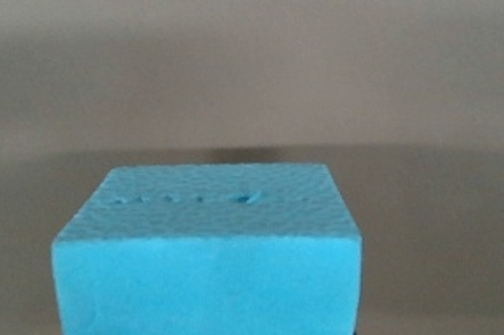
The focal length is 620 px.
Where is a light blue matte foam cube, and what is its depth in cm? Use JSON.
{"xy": [207, 278], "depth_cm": 11.4}
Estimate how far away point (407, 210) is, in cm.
21.7
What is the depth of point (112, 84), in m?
0.207
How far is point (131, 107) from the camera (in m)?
0.210
